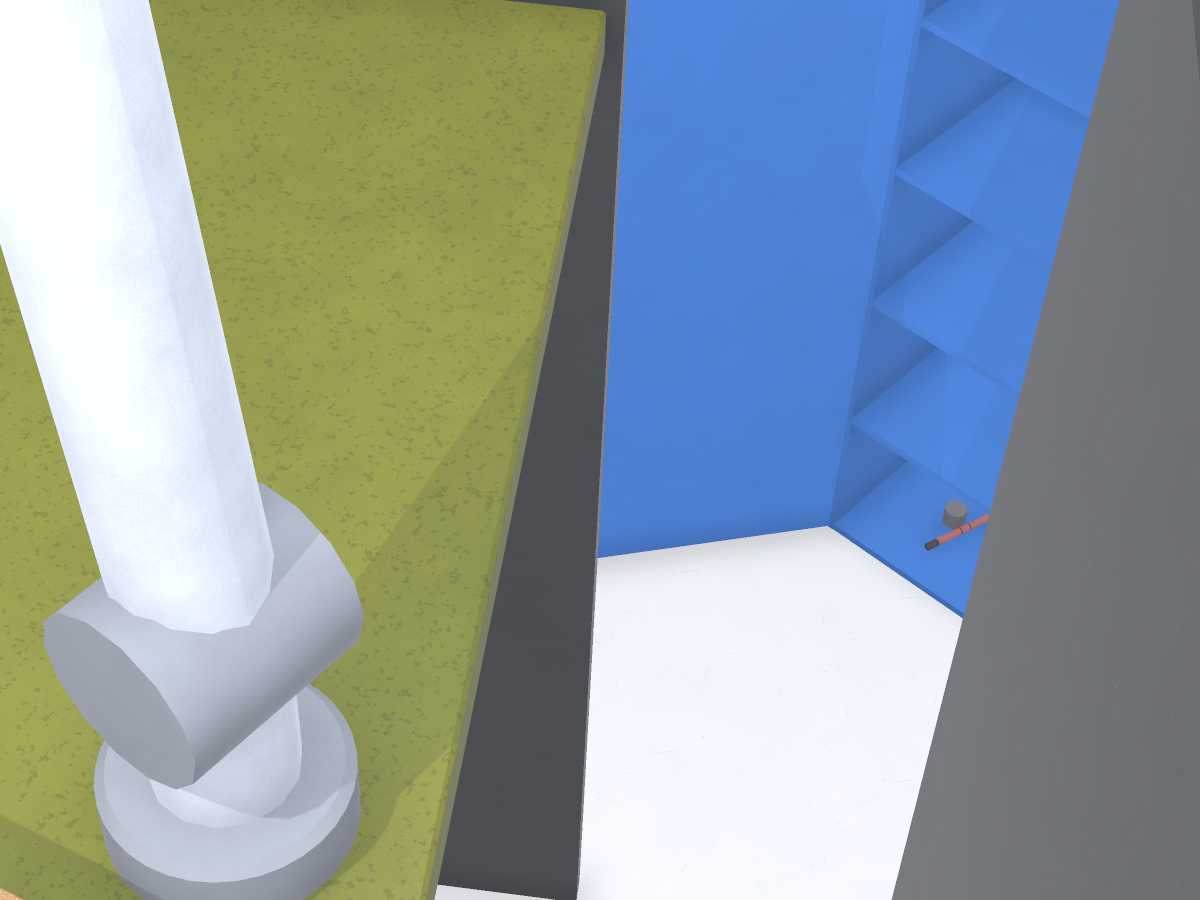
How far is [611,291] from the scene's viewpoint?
4.348 ft

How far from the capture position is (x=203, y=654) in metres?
0.70

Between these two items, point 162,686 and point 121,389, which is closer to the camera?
point 121,389

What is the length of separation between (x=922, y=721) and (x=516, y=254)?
1.03 metres

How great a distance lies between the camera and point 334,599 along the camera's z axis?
729 mm

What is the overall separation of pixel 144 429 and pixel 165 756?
0.427 ft

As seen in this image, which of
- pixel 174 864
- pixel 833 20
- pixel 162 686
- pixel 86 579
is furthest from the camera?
pixel 833 20

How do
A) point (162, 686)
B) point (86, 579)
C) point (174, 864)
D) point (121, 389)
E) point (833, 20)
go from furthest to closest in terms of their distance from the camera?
point (833, 20) > point (86, 579) > point (174, 864) > point (162, 686) > point (121, 389)

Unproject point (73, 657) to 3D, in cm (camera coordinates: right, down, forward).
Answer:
(-17.1, 6.7, 72.1)

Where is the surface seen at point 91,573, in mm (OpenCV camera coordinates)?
(-205, 50, 896)

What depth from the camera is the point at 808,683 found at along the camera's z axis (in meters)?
1.97

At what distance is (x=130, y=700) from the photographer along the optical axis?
27.91 inches

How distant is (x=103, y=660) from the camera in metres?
0.70

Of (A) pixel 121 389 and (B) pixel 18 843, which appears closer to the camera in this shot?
(A) pixel 121 389

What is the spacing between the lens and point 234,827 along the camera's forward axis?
0.78 meters

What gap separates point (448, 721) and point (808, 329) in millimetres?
1085

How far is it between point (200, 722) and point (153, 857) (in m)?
0.09

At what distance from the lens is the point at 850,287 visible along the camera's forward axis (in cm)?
186.5

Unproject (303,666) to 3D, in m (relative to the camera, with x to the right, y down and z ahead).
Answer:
(-0.097, 0.071, 0.728)

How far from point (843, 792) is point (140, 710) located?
1259 mm

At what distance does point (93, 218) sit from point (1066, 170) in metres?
1.30

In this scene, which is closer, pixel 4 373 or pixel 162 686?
pixel 162 686

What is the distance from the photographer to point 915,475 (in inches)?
84.21
